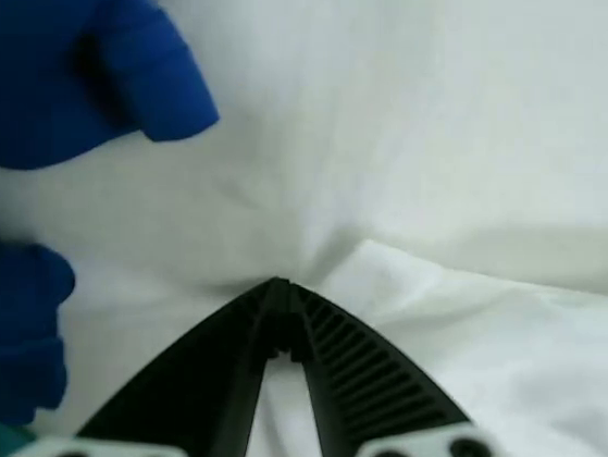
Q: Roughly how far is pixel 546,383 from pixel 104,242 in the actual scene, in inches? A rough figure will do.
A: 5in
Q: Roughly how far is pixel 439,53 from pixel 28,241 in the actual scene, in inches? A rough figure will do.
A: 4in
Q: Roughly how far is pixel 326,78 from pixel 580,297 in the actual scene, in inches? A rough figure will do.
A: 3in
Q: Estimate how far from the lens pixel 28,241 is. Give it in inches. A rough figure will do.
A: 4in
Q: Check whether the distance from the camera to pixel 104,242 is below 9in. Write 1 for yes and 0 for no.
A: 1
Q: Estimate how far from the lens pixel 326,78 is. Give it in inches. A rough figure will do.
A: 4in
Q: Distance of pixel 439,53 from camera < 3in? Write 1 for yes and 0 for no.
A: 0
